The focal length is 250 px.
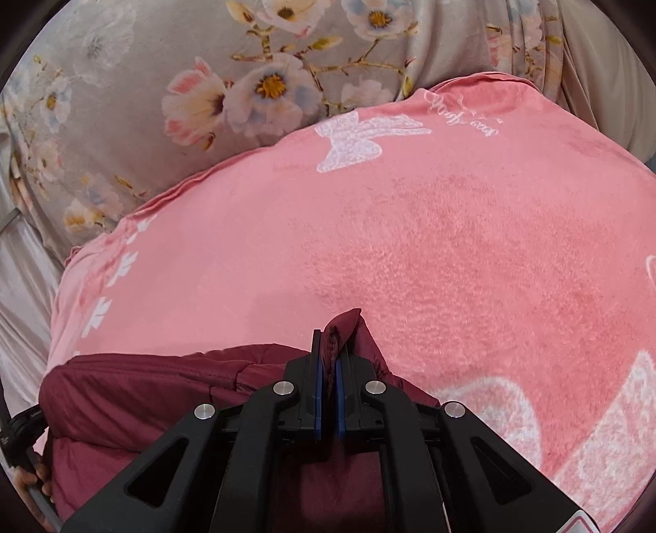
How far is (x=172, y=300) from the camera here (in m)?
0.281

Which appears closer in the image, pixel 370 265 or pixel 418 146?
pixel 370 265

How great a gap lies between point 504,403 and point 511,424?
1.3 cm

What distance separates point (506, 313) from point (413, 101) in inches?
21.42

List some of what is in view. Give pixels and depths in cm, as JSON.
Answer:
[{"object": "pink blanket", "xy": [451, 254], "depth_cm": 17.6}]

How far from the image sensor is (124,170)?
47.0 cm

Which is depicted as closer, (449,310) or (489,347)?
(489,347)

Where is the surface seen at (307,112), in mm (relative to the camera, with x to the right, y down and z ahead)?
(-55, -394, 522)

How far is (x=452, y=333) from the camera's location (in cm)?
13.7

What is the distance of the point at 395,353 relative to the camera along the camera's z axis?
0.468ft

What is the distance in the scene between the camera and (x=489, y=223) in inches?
7.16

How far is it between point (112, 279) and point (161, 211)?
0.760 feet

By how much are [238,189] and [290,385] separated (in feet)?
1.414

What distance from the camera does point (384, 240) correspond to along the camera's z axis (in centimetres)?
21.4

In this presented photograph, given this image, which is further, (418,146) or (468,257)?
(418,146)

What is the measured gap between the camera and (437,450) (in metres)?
0.061

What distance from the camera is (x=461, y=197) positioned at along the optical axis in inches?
8.54

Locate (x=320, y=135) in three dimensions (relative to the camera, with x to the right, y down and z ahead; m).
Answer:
(-0.019, -0.301, 0.486)
